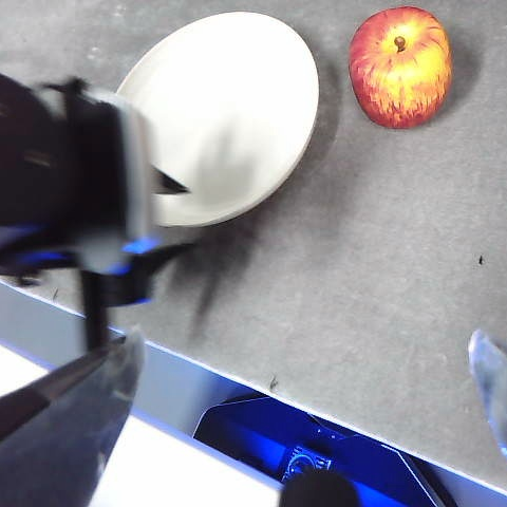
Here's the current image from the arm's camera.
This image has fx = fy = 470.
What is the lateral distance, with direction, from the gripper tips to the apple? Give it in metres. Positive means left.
-0.058

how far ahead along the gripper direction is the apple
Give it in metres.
0.216

